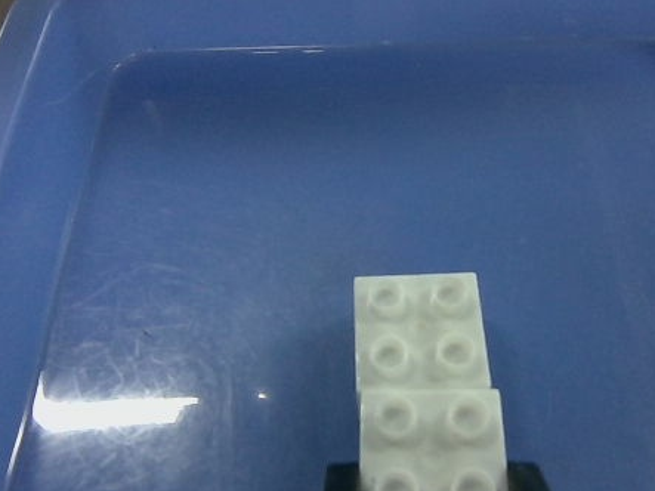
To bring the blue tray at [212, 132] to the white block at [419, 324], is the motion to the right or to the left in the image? right
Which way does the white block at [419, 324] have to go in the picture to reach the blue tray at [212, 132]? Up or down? up
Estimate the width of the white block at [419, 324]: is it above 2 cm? yep
